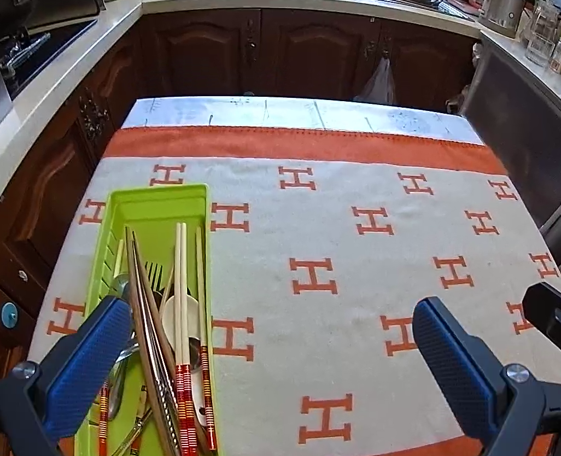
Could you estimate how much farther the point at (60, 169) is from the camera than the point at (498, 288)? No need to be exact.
Looks like 14 cm.

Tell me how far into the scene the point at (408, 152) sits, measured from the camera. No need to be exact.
Looks like 50 cm.

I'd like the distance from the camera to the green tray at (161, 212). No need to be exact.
Roughly 38 cm from the viewpoint.

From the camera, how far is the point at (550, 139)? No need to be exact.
64 cm from the camera.

